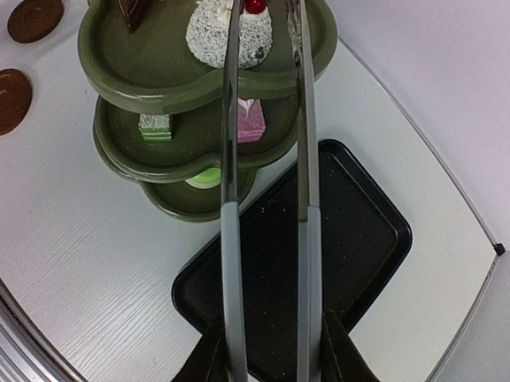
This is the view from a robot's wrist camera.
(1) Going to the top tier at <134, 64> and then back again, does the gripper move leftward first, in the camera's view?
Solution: yes
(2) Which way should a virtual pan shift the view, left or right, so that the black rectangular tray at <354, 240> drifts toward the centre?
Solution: right
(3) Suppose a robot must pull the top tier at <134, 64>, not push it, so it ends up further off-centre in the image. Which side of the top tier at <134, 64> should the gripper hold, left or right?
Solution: left
